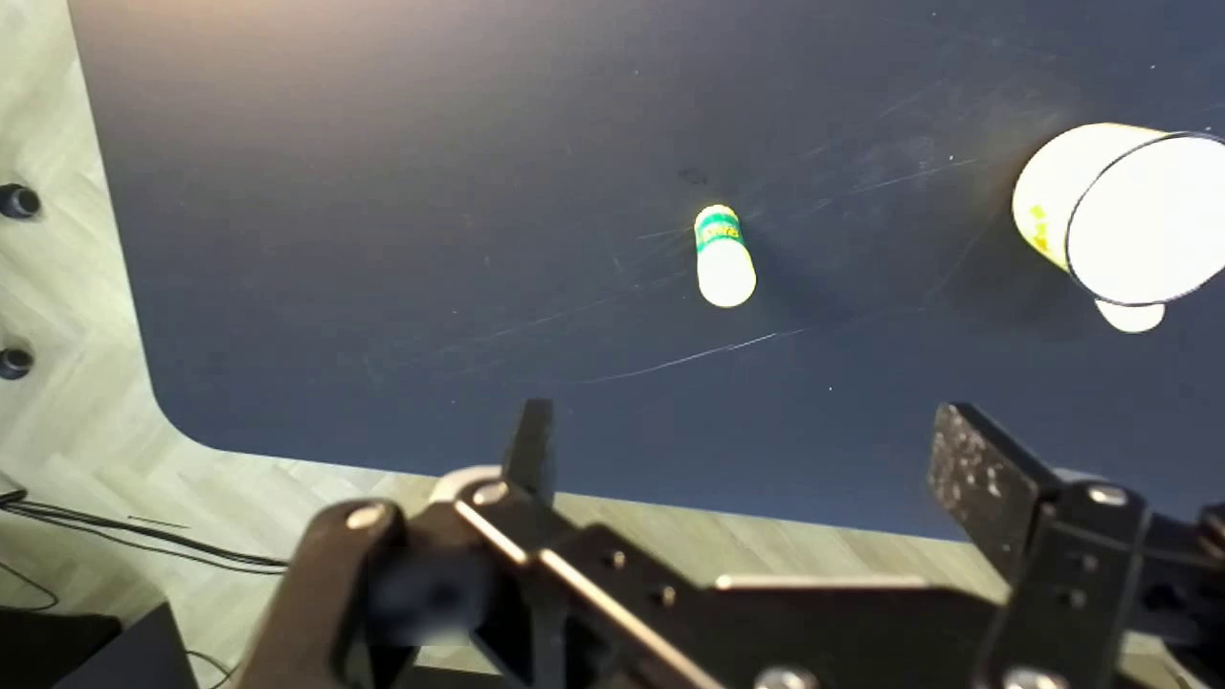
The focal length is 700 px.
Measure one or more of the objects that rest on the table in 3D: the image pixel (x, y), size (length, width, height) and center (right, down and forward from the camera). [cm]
- white glue stick: [726, 276]; [3.0, 3.0, 11.7]; [6.7, -6.0, 43.4] cm

